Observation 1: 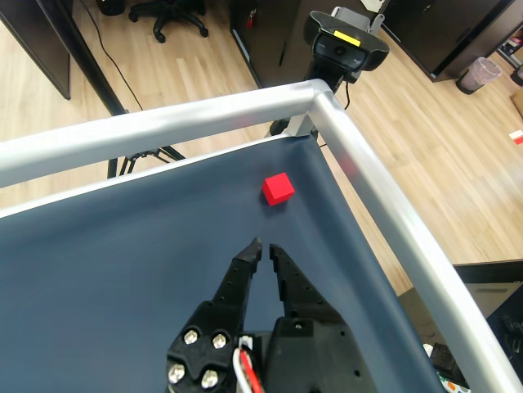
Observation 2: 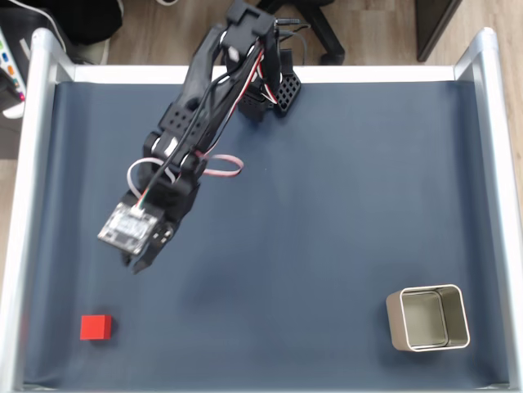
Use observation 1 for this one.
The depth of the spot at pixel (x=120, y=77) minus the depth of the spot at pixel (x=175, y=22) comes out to -0.33 m.
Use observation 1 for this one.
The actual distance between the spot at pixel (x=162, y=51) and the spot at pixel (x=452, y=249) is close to 2.39 m.
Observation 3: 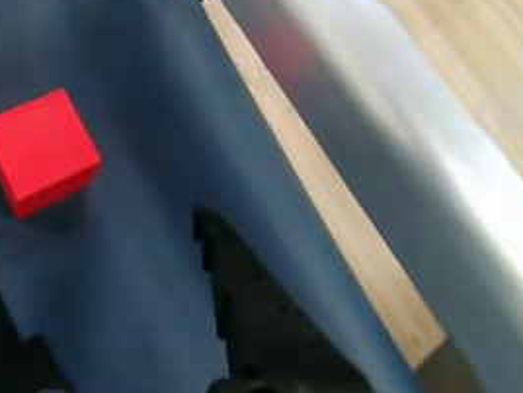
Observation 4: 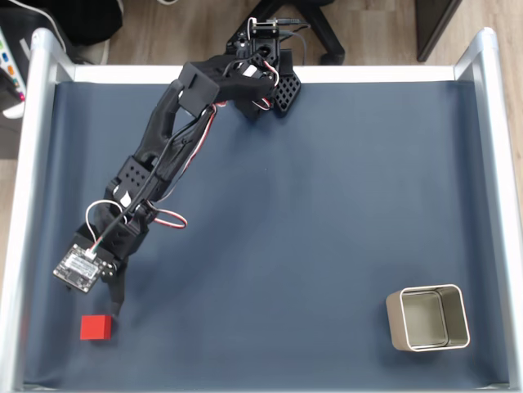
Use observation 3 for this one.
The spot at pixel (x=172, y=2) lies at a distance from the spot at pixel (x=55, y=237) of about 0.11 m.
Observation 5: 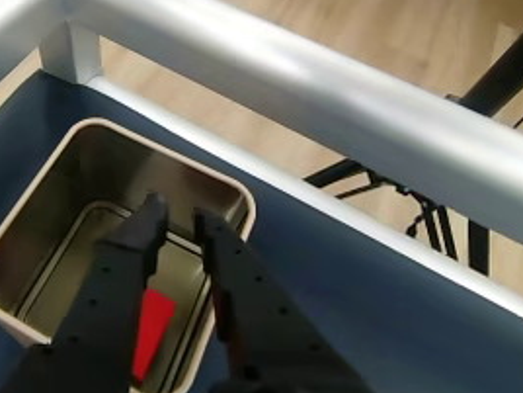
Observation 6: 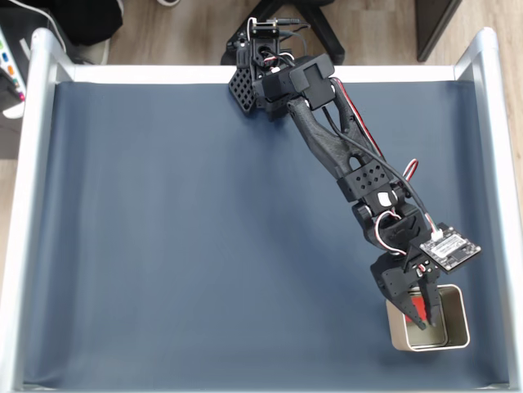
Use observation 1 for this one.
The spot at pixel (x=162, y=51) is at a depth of 1.52 m.
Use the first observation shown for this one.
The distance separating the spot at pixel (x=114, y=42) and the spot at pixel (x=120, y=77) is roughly 0.40 m.
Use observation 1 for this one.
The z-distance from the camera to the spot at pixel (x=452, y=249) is 1.20 m.
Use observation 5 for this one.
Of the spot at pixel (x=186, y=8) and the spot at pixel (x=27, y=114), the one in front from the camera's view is the spot at pixel (x=186, y=8).
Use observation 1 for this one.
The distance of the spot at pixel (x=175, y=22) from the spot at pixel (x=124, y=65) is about 0.67 m.
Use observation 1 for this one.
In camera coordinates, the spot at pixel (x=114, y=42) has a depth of 1.49 m.
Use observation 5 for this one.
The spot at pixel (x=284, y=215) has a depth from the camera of 0.28 m.
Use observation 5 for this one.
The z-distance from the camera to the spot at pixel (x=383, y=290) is 0.27 m.
